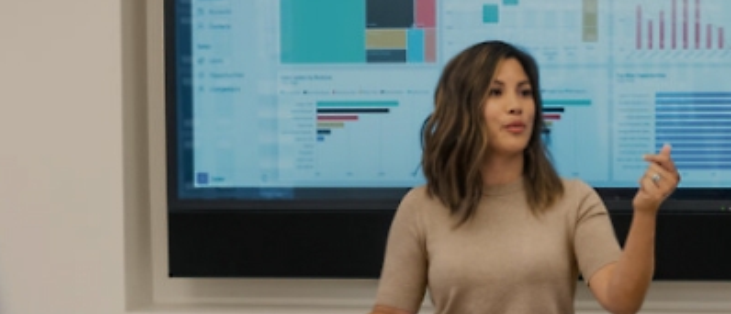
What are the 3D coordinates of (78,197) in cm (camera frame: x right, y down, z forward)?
(-99, 14, 478)

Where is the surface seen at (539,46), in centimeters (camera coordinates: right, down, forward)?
(58, -37, 450)

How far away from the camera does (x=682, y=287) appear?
178 inches

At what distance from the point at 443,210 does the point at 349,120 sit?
1.67m

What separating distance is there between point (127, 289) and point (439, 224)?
6.79ft

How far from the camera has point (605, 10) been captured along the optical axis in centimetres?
446

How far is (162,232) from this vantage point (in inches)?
194

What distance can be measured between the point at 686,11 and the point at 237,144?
5.24 ft

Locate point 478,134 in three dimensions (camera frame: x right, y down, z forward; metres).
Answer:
(0.25, -0.05, 2.99)

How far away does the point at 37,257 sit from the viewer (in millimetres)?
4816

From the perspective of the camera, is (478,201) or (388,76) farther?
(388,76)

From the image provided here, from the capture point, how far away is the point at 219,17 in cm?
471

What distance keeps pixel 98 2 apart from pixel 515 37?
4.71ft

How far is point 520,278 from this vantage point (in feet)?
9.32

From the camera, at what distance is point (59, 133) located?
4.78 meters

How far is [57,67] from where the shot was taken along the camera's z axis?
188 inches

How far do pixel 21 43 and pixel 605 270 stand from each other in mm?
2688

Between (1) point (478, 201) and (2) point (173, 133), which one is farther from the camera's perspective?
(2) point (173, 133)

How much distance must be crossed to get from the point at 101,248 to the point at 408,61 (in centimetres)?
125

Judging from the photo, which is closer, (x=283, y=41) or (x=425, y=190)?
(x=425, y=190)

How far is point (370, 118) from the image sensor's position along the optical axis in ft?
15.2
